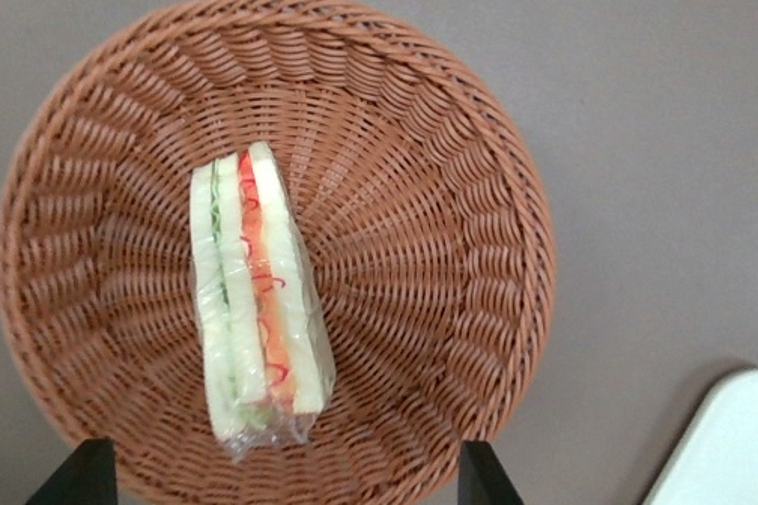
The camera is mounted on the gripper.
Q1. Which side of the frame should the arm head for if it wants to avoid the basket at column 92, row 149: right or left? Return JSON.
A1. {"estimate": "right"}

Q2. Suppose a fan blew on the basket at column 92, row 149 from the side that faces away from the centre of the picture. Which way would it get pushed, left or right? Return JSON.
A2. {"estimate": "right"}

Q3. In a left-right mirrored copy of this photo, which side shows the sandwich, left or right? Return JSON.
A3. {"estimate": "right"}

